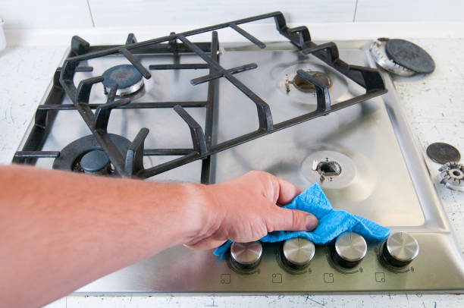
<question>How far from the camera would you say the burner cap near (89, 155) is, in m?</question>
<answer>0.798 m</answer>
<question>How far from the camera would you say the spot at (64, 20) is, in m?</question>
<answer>1.129 m</answer>
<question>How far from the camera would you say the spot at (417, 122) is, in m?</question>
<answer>0.897 m</answer>
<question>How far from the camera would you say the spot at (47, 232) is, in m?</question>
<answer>0.531 m</answer>
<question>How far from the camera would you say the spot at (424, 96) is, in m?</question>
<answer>0.951 m</answer>
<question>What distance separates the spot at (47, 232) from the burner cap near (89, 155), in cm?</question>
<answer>27.9 cm</answer>
